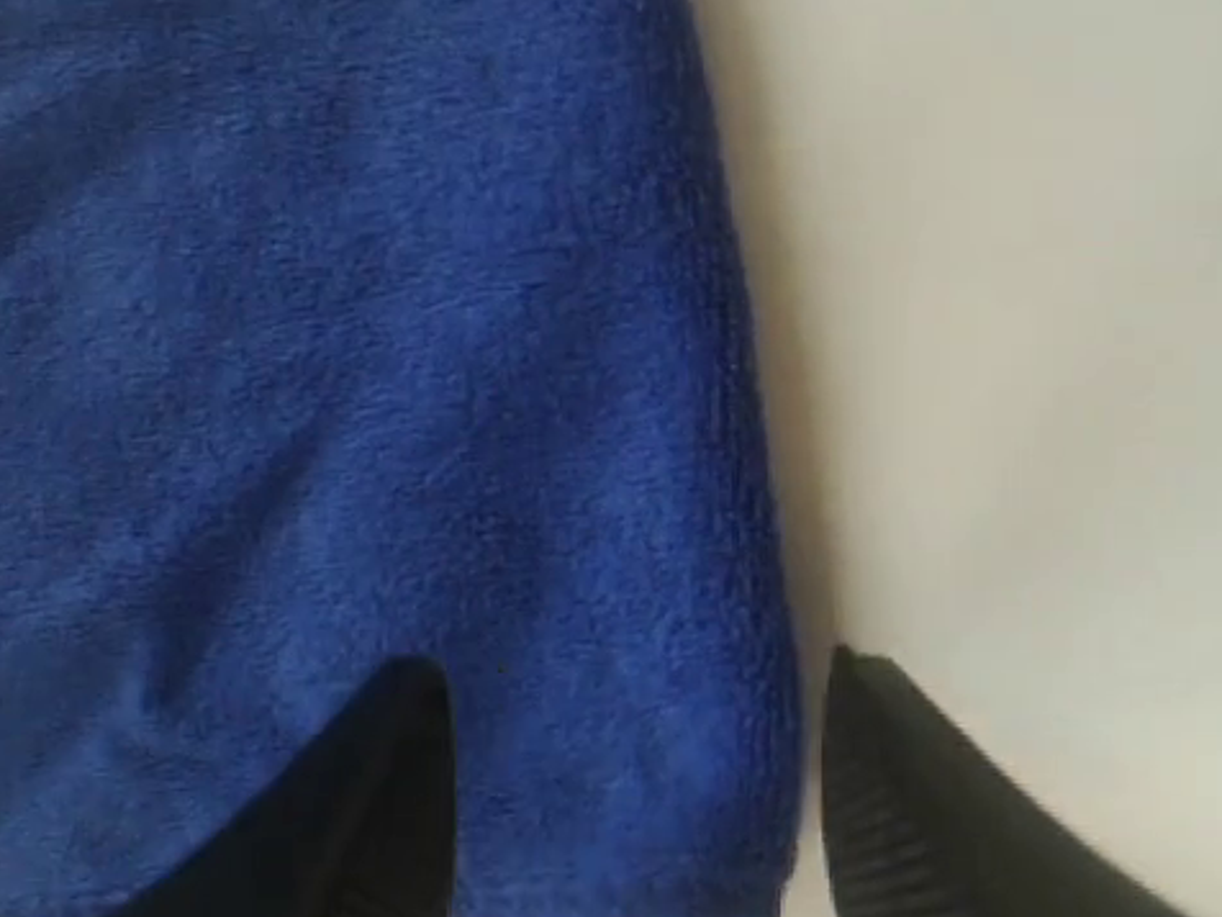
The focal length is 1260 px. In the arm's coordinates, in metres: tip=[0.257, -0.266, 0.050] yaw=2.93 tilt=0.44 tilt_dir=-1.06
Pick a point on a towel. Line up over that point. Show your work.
Towel: at (275, 332)
Going straight down, the gripper lands at: (696, 685)
Error right in the image ~ -0.056 m
Error up in the image ~ 0.040 m
Image right, in the arm's axes = (cos(yaw), sin(yaw)) = (cos(2.93), sin(2.93)) = (-0.978, 0.210)
Image up, in the arm's axes = (-sin(yaw), cos(yaw)) = (-0.210, -0.978)
Move = error right * image right + error up * image up = -0.056 * (-0.978, 0.210) + 0.040 * (-0.210, -0.978) = (0.046, -0.051) m
New position = tip + move = (0.257, -0.266) + (0.046, -0.051) = (0.303, -0.317) m
Length of the move = sqrt(0.046**2 + (-0.051)**2) = 0.069 m
Lined up before moving (within 0.02 m)? 0.069 >= 0.02, so no
